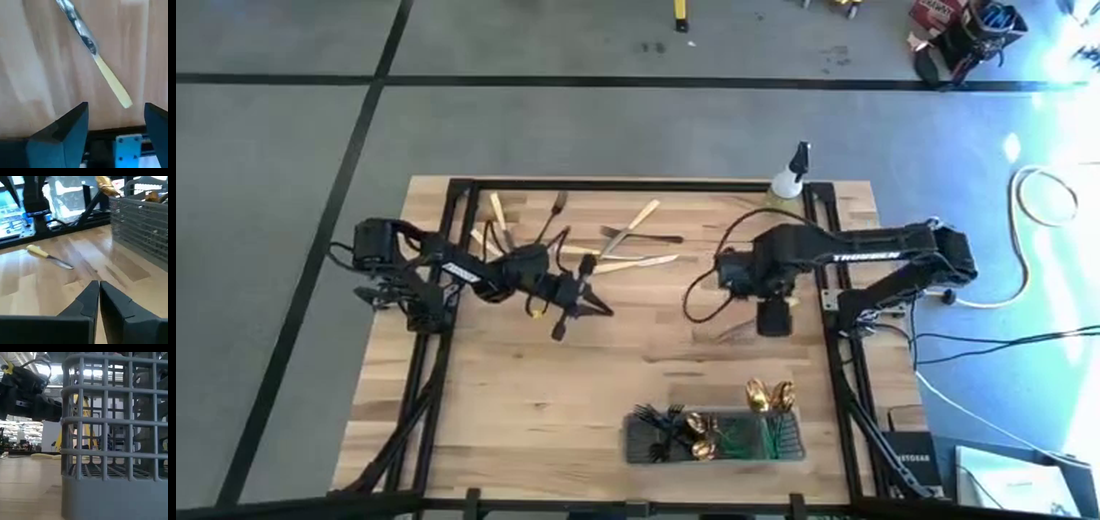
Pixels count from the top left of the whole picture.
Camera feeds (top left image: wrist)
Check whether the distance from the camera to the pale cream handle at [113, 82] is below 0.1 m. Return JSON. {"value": false}
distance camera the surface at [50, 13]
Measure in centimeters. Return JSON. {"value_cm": 20.8}
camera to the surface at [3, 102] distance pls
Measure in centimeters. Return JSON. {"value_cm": 27.6}
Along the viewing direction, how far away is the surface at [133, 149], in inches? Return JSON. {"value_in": 11.4}
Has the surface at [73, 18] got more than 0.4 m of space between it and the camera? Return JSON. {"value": false}
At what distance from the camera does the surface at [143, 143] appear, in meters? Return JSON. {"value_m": 0.289}
